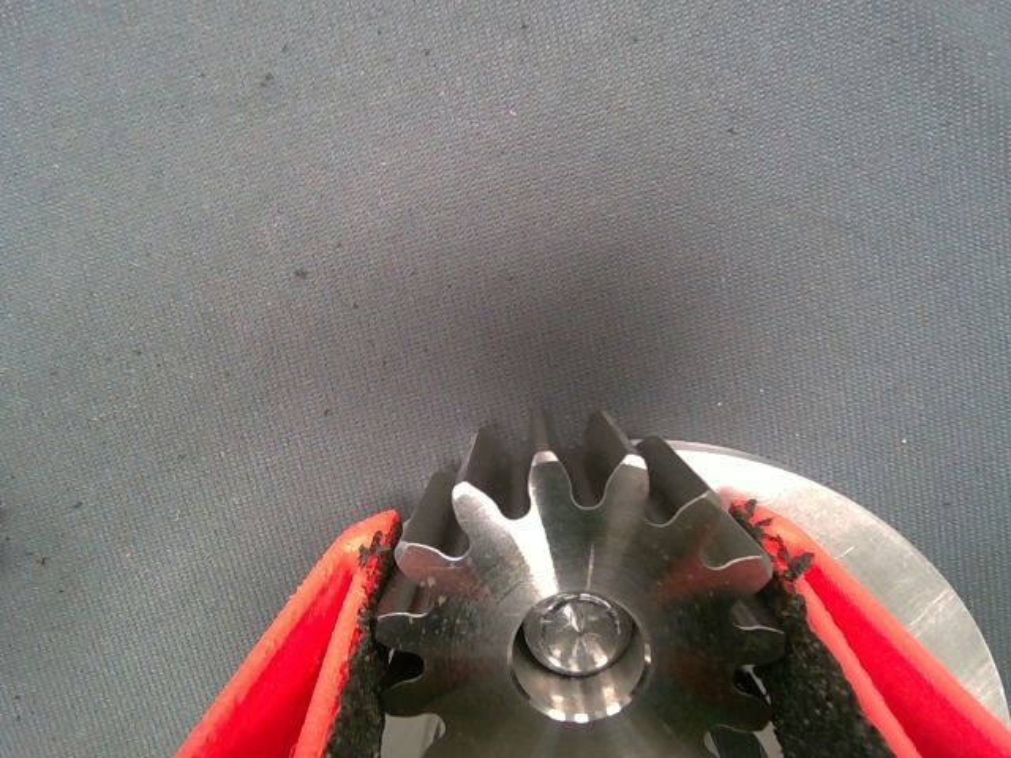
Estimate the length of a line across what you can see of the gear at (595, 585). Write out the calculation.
Actual size ≈ 4.5 cm
Edges: (390, 585), (763, 585)
Size in the image = 763 - 390 = 373 px
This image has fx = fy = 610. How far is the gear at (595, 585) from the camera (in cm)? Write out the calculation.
Distance = focal length × actual size / size in the image = 610 × 4.5 / 373 = 7.4 cm
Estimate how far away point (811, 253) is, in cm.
10.7
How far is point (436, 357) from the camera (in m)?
0.107
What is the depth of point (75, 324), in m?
0.104
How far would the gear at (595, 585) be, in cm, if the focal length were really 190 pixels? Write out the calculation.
Distance = focal length × actual size / size in the image = 190 × 4.5 / 373 = 2.3 cm
